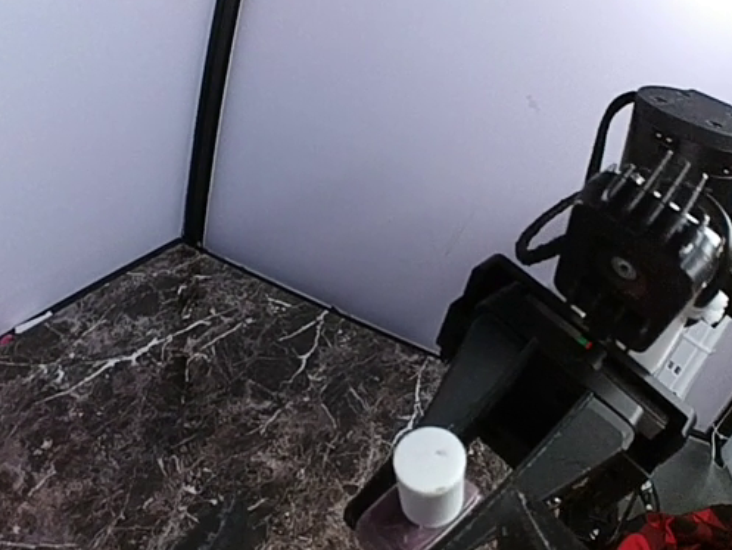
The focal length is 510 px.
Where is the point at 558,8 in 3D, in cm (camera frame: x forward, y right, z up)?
(57.0, 25.6, 34.9)

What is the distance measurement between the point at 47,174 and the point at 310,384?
44.5 centimetres

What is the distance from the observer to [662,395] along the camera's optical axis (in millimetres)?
151

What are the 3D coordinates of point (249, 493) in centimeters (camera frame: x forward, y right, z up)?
(47.8, -11.9, -22.4)

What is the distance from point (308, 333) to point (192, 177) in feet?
1.229

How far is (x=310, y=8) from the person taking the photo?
0.699m

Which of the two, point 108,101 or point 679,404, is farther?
point 108,101

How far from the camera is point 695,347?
43.9 cm

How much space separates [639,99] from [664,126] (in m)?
0.019

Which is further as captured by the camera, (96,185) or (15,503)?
(96,185)

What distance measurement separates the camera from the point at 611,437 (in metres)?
0.139

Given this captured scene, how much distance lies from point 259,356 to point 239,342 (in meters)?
0.037

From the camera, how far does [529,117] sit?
64.4 centimetres

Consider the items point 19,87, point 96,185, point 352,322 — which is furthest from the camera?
point 352,322

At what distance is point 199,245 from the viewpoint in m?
0.938

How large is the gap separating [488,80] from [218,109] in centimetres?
46.1

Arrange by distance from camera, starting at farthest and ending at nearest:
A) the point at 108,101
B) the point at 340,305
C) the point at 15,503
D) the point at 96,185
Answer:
the point at 340,305, the point at 96,185, the point at 108,101, the point at 15,503

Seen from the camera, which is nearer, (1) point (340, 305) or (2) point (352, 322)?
(2) point (352, 322)

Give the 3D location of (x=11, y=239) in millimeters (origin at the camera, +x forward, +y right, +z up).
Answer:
(539, -456, 41)

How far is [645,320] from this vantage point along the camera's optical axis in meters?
0.113

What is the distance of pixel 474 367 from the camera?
0.523 feet

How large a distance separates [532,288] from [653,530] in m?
0.468

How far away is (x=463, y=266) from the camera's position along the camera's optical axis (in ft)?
2.513
